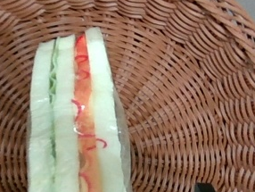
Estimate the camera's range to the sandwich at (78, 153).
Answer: 17.3 cm.
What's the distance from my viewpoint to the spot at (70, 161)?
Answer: 17.1 cm.
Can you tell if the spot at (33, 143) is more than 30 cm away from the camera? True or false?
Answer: False.
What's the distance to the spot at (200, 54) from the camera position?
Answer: 25.8 cm.
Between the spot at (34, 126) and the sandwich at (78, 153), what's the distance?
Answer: 3.1 cm.
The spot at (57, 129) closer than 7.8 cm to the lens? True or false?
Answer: False.
